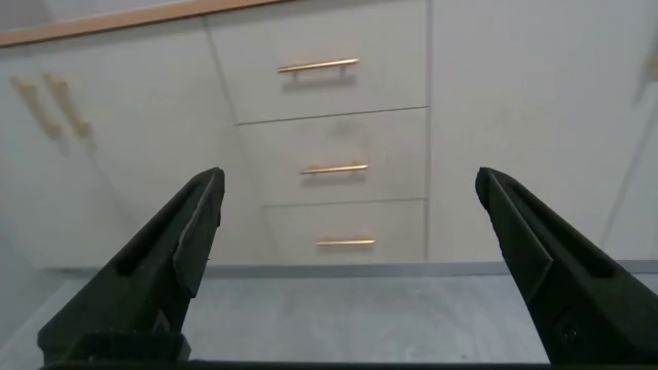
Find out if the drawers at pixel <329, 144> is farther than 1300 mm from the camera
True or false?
False.
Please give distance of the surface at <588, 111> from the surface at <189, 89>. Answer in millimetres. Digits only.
802
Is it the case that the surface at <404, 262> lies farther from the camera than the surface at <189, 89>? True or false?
True.
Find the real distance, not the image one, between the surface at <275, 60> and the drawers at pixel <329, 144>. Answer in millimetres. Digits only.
206
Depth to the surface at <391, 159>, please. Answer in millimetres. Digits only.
743
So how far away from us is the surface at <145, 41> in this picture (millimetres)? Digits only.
644
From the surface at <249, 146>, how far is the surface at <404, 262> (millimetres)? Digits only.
524
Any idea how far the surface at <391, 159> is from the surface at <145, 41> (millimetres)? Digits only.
551
